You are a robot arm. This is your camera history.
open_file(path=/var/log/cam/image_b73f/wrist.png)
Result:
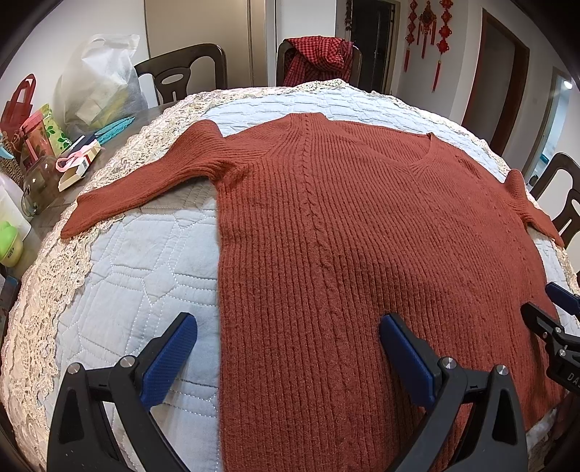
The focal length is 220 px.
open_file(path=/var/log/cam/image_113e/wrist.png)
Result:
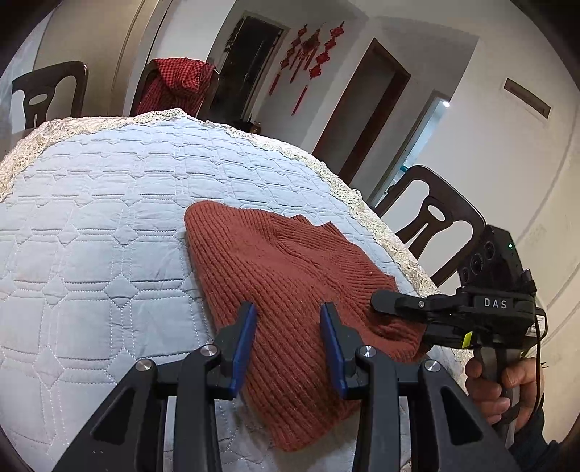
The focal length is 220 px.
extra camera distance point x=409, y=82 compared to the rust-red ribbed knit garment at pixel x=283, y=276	187.1 centimetres.
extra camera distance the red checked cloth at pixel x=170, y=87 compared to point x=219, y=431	56.5 centimetres.
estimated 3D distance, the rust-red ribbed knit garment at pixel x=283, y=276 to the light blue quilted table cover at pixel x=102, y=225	17.7 centimetres.
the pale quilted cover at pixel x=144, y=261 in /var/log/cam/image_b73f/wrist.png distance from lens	13.4 centimetres.
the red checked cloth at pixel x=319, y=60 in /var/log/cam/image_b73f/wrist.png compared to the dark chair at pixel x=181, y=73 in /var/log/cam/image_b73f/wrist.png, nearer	The dark chair.
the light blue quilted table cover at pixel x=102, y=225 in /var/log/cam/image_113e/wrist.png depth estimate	15.7 centimetres.
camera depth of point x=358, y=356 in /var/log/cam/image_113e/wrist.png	7.3 centimetres.
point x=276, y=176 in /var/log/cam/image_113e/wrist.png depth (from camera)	38.4 centimetres.
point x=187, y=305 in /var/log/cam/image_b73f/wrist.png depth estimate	11.6 centimetres.
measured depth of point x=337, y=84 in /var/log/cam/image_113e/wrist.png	184.4 centimetres.
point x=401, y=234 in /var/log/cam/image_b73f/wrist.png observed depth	13.8 centimetres.
